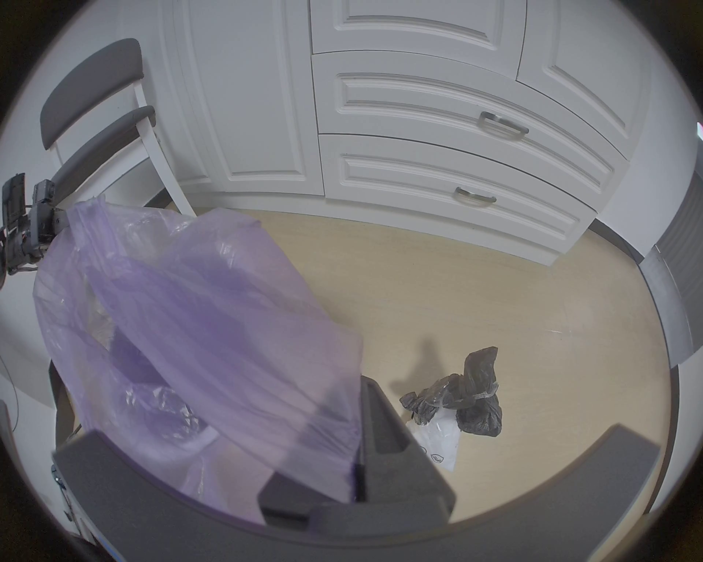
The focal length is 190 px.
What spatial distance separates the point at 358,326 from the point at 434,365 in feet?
0.570

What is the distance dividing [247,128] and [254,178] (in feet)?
0.524

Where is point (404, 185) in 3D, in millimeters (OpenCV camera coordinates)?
(134, -243, 441)

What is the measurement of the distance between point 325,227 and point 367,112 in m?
0.339

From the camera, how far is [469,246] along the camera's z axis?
1.731ft

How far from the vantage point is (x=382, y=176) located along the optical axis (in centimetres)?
43.3

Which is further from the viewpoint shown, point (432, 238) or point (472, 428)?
point (432, 238)

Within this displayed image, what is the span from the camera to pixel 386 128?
33.7 centimetres

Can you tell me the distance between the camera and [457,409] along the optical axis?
7.77 inches

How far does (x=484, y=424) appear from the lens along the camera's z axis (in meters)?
0.158

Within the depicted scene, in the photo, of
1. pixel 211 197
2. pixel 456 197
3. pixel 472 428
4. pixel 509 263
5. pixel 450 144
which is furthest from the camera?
pixel 211 197

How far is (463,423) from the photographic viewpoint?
178 millimetres

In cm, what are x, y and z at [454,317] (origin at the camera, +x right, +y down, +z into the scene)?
(23.6, 8.1, 39.6)

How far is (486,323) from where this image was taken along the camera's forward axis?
1.256 feet

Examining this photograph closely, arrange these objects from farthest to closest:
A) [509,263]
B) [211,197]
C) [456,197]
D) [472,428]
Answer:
1. [211,197]
2. [509,263]
3. [456,197]
4. [472,428]

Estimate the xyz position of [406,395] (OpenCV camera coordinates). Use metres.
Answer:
(0.084, 0.173, 0.256)

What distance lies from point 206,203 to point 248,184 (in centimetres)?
30.6

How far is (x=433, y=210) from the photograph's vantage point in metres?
0.472

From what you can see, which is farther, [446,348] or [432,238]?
[432,238]

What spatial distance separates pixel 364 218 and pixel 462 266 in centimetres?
31.9

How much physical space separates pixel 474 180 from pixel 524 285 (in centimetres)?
34.6

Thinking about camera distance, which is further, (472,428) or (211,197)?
(211,197)

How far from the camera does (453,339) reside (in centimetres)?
36.7
